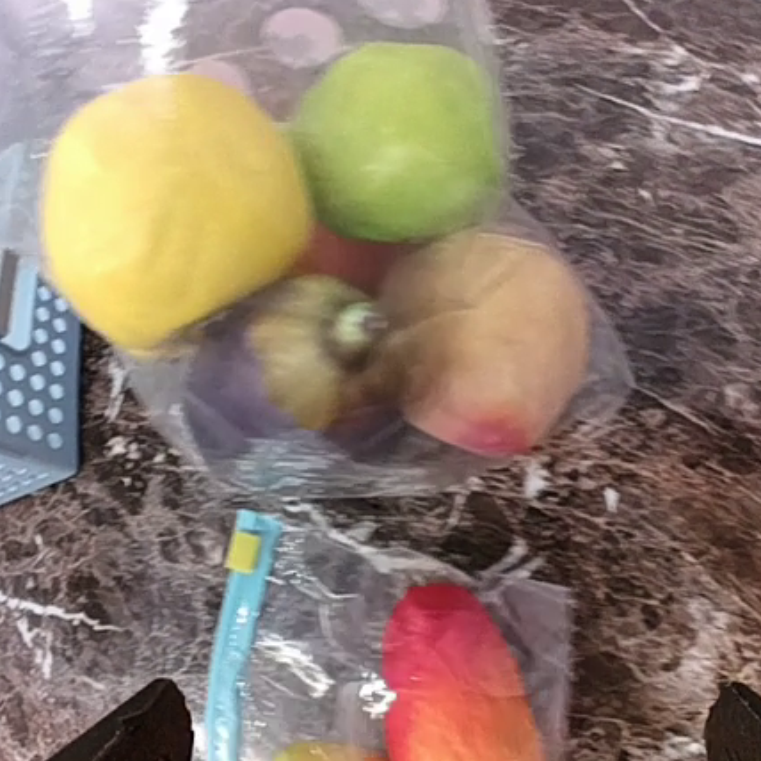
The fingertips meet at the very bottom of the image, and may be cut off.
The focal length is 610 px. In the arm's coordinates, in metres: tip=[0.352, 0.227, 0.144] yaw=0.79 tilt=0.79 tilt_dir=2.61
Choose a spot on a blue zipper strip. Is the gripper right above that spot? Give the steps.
Blue zipper strip: at (235, 685)
Where the gripper would land: (536, 658)
Gap right in the image ≈ -0.105 m
Gap up in the image ≈ -0.012 m
Image right, in the arm's axes = (cos(yaw), sin(yaw)) = (cos(0.79), sin(0.79)) = (0.704, 0.710)
Image up, in the arm's axes = (-sin(yaw), cos(yaw)) = (-0.710, 0.704)
Move = gap right × image right + gap up × image up = -0.105 × (0.704, 0.710) + (-0.012) × (-0.710, 0.704) = (-0.065, -0.083) m
Goal = tip + move = (0.352, 0.227) + (-0.065, -0.083) = (0.287, 0.144) m
Length of the move = √((-0.065)² + (-0.083)²) = 0.105 m
Lined up (within 0.02 m)? 0.105 ≥ 0.02, so no
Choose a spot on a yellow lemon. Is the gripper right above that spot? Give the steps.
Yellow lemon: at (171, 203)
Where the gripper would land: (536, 658)
Gap right in the image ≈ -0.058 m
Gap up in the image ≈ 0.103 m
Image right, in the arm's axes = (cos(yaw), sin(yaw)) = (cos(0.79), sin(0.79)) = (0.704, 0.710)
Image up, in the arm's axes = (-sin(yaw), cos(yaw)) = (-0.710, 0.704)
Move = gap right × image right + gap up × image up = -0.058 × (0.704, 0.710) + 0.103 × (-0.710, 0.704) = (-0.114, 0.031) m
Goal = tip + move = (0.352, 0.227) + (-0.114, 0.031) = (0.238, 0.258) m
Length of the move = √((-0.114)² + 0.031²) = 0.118 m
Lined up (within 0.02 m)? 0.118 ≥ 0.02, so no
